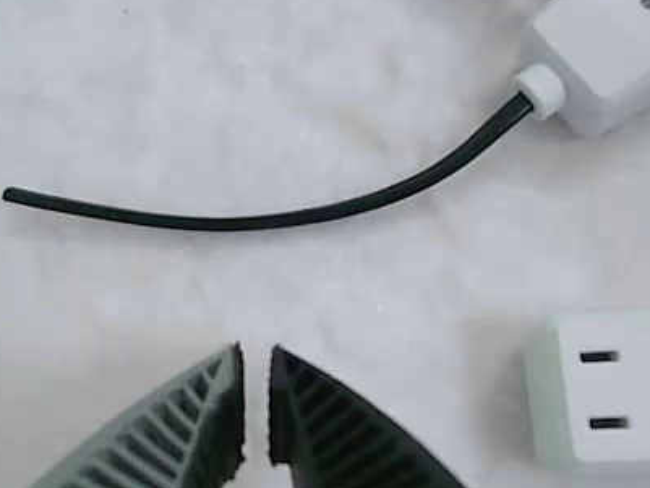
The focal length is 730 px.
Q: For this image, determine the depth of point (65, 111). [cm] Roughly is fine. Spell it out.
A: Nineteen centimetres
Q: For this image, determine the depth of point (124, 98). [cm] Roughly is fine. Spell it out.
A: Eighteen centimetres
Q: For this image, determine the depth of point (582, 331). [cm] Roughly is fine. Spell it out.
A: Fourteen centimetres
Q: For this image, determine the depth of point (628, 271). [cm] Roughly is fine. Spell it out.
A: Sixteen centimetres
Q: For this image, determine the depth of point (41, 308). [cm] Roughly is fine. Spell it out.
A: Seventeen centimetres
